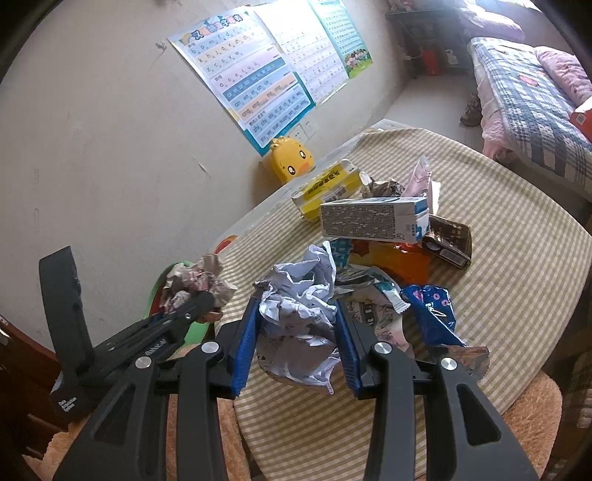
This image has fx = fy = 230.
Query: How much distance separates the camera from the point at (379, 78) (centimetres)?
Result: Maybe 117.1 cm.
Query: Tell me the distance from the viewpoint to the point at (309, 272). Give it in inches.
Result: That's 5.2 in.
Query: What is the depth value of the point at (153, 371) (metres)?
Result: Maybe 0.057 m.
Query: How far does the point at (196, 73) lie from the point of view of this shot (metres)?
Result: That's 0.503 m.
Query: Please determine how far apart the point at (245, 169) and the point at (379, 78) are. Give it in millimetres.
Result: Close to 1248 mm.
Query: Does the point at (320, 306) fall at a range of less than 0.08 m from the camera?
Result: Nope
